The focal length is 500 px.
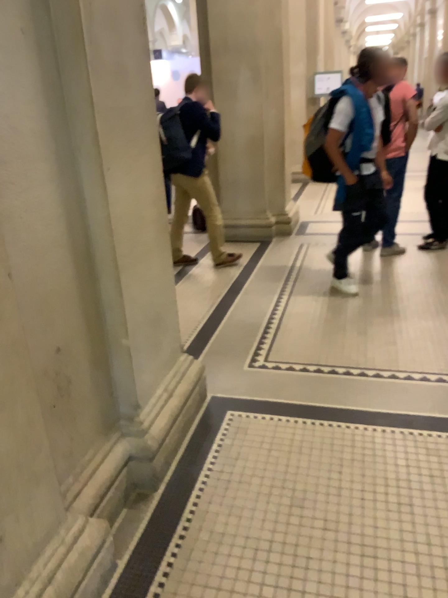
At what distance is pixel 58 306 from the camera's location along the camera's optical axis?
163 centimetres

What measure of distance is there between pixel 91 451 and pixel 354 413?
1289 mm

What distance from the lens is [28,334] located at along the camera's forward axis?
1431 mm

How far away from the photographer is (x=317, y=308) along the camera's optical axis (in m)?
3.70

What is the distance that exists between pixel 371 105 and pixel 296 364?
201 cm

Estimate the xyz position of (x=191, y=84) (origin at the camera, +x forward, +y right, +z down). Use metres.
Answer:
(4.45, -0.30, -1.89)

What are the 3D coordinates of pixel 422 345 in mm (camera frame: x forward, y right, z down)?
(3057, 1201, 295)

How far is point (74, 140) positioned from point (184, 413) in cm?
131

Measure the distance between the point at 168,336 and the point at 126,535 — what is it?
87cm

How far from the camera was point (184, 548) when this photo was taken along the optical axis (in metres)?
1.77

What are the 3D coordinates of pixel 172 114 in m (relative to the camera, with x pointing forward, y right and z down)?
(4.26, -0.44, -1.55)

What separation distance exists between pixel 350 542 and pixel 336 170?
261 centimetres

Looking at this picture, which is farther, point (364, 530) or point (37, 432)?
point (364, 530)

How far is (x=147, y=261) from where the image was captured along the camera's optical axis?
2088 mm

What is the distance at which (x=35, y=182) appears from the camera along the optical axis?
149 centimetres

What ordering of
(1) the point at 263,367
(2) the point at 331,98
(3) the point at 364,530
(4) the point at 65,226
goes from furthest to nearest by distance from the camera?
(2) the point at 331,98 > (1) the point at 263,367 > (3) the point at 364,530 > (4) the point at 65,226

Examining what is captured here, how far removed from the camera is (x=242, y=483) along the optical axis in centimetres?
205

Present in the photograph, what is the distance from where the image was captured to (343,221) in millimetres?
3850

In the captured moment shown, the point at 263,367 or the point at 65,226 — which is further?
the point at 263,367

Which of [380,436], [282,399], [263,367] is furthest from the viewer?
[263,367]

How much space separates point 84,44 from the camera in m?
1.57

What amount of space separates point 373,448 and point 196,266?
291 centimetres

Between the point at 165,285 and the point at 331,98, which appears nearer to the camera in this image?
the point at 165,285
